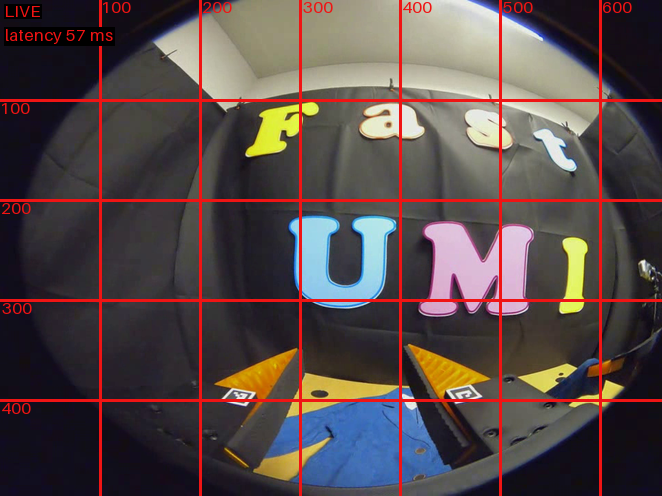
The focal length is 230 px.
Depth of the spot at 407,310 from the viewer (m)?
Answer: 0.588m
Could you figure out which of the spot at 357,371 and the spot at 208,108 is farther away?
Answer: the spot at 208,108
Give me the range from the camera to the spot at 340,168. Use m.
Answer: 0.706m
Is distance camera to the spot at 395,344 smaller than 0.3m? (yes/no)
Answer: no
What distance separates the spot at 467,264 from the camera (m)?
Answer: 0.526m
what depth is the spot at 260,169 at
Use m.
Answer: 0.774m
